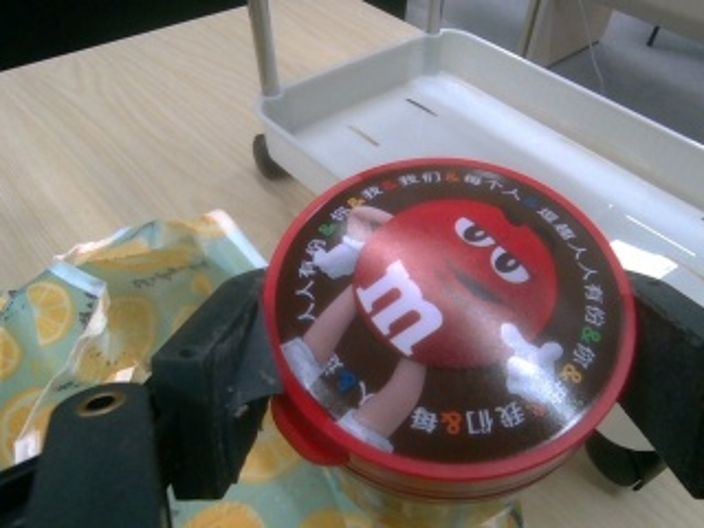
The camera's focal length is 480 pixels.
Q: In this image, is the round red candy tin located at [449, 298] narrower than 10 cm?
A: yes
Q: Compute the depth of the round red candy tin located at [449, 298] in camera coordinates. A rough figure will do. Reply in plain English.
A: About 8 cm.
